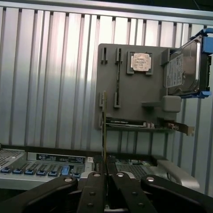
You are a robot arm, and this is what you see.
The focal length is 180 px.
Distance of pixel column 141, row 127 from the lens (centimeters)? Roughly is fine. 37
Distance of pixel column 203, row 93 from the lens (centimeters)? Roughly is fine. 30
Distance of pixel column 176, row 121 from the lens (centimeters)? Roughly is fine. 46
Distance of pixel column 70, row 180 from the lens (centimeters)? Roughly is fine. 10
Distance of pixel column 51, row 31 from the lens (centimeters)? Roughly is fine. 44
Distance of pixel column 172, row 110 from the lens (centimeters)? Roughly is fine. 31
